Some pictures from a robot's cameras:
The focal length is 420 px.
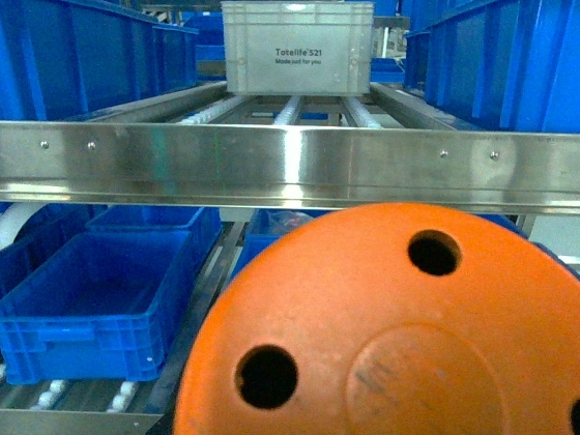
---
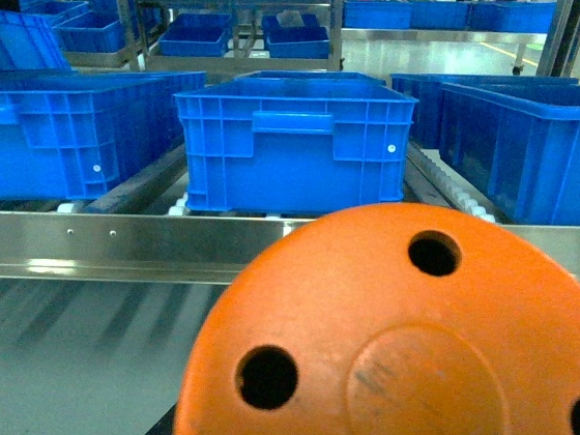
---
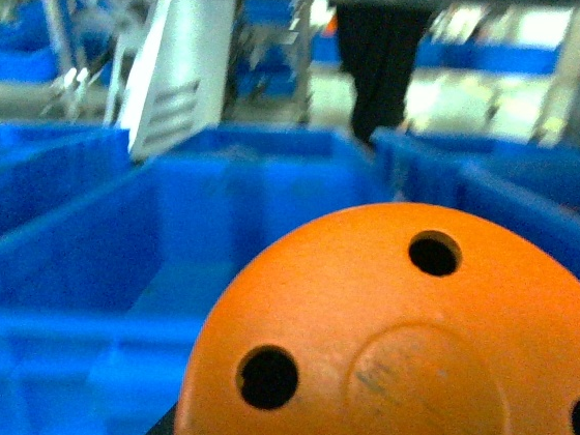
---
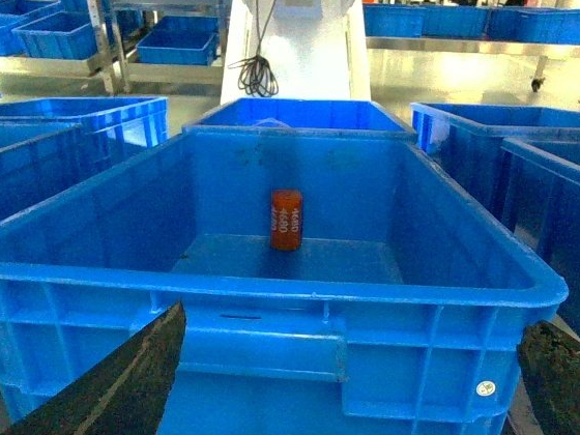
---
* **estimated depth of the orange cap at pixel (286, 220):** 57.4 cm
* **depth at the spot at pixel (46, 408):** 7.4 cm
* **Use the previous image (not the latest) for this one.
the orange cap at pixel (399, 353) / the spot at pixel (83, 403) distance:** 21.4 cm
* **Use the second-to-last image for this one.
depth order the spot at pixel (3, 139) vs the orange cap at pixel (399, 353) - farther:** The spot at pixel (3, 139)
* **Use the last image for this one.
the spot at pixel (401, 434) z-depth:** 23.6 cm
